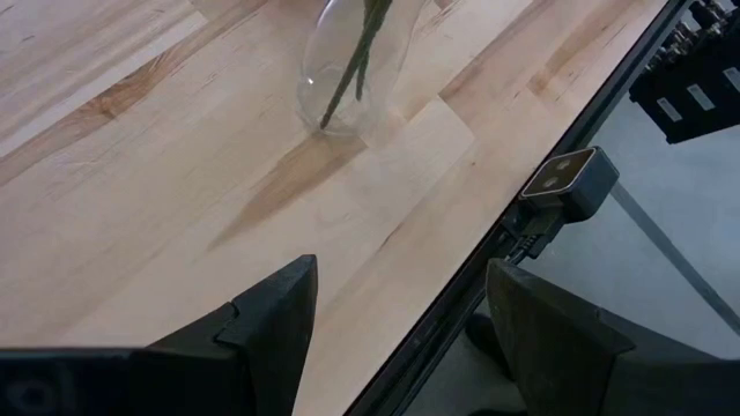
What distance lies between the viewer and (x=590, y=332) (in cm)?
6.5

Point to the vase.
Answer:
(341, 69)

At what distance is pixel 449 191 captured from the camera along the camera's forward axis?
0.266m

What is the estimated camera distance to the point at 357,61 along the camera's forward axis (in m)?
0.192

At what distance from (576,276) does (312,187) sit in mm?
1360

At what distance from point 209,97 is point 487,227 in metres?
0.204

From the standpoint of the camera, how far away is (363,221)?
0.244 m

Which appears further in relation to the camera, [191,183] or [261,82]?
[261,82]

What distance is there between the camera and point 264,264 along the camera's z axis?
0.726 ft

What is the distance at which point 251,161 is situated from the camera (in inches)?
9.00

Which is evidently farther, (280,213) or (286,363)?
(280,213)

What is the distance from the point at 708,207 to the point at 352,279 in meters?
2.004

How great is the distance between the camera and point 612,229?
142.2 cm

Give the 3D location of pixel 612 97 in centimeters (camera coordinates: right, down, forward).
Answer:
(21.5, -10.2, 33.3)

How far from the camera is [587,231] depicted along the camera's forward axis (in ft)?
4.545

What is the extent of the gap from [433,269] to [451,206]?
1.86 inches

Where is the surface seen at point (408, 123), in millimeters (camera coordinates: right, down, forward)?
(26, -62, 265)

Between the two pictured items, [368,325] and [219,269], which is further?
[368,325]
